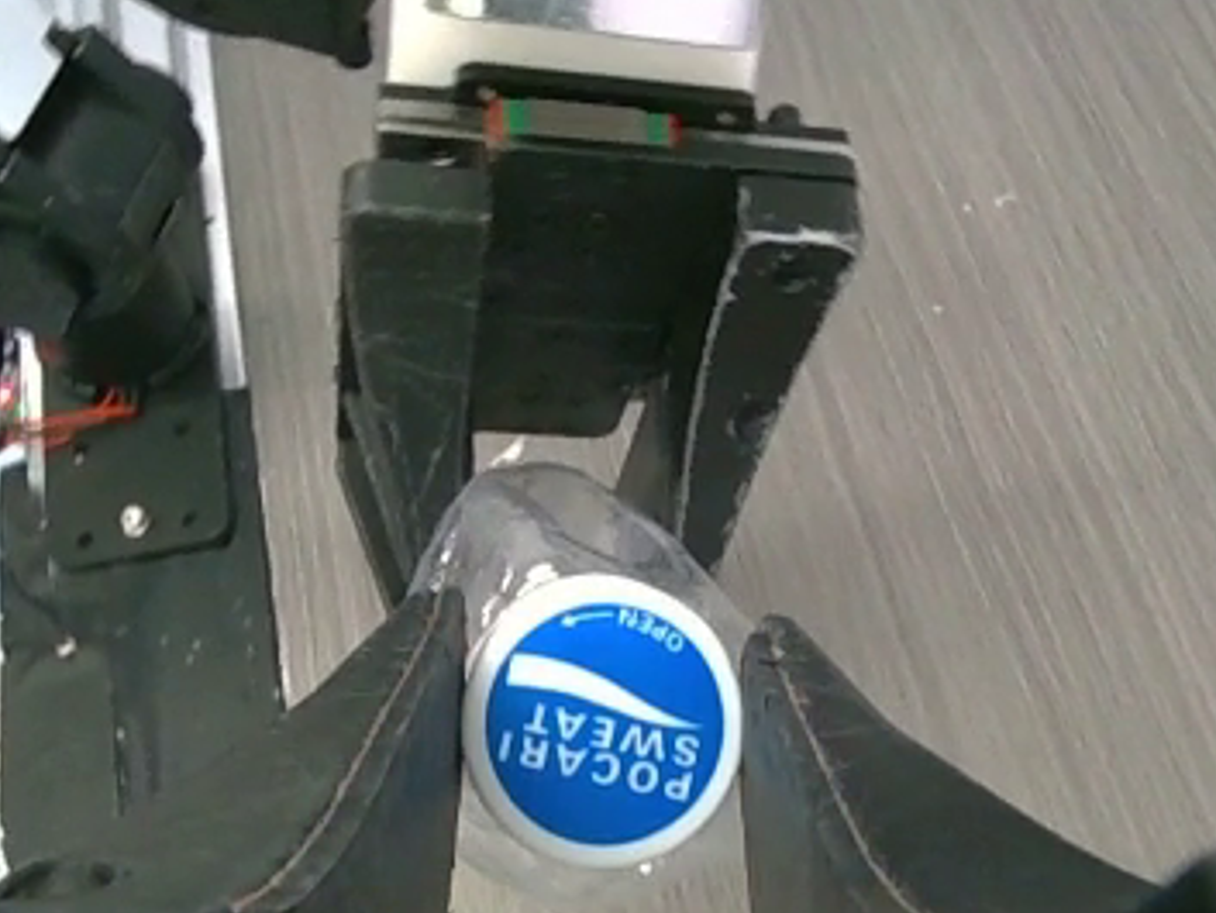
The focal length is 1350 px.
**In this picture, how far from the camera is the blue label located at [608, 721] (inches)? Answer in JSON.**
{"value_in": 5.2}

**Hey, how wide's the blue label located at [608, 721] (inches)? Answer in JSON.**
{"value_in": 0.9}

